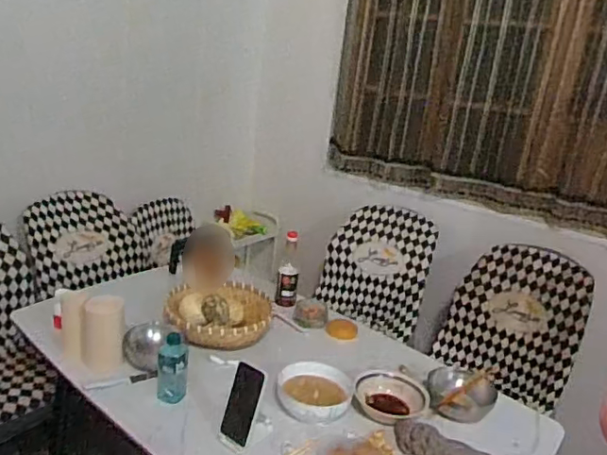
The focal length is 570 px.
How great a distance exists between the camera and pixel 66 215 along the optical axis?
6.287 feet

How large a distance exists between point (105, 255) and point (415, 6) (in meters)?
1.50

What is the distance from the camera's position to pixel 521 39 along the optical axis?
2079 mm

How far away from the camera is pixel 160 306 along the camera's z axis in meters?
1.43

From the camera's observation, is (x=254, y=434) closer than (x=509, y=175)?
Yes

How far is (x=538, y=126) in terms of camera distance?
2.10 metres

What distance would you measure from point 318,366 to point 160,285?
0.50 meters

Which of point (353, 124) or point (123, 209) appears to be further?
point (353, 124)

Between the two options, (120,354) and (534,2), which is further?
(534,2)

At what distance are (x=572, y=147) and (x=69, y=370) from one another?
5.851ft

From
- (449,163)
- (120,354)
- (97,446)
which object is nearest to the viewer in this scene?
(120,354)

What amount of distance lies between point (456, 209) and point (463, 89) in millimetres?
487

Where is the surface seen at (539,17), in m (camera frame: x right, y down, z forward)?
(0.825, -0.736, 2.034)

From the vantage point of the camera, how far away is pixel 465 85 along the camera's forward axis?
2169 mm

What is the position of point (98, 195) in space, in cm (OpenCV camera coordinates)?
(-75.2, -11.6, 203.6)

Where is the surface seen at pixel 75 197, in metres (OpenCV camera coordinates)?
(-0.810, -0.105, 1.963)

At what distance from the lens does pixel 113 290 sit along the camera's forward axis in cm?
137.2

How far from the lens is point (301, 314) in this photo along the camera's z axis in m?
1.62

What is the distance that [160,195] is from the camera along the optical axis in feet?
7.65

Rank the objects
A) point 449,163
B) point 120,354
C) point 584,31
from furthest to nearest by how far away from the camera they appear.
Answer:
point 449,163, point 584,31, point 120,354

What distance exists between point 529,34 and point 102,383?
1.82 metres

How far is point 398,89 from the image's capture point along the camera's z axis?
2.30 metres

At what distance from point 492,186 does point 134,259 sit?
1.39m
